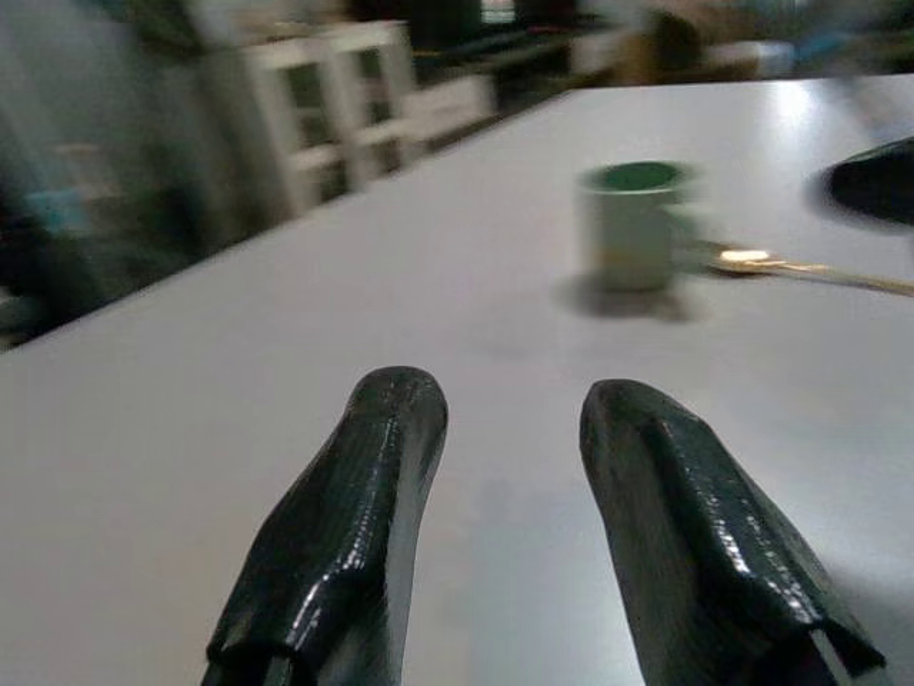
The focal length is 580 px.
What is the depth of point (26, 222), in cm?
90.0
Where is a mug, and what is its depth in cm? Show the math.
Position in the image: (617, 203)
Edges: (583, 225), (681, 225)
Size in pixels = 681 − 583 = 98 px
Real size ≈ 7.4 cm
Distance from the camera = focal length × real size / size in pixels = 580 × 7.4 / 98 = 43.8 cm
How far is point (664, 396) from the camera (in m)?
0.086
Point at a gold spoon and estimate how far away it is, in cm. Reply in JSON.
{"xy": [724, 257], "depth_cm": 43.6}
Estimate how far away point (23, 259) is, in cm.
88.6
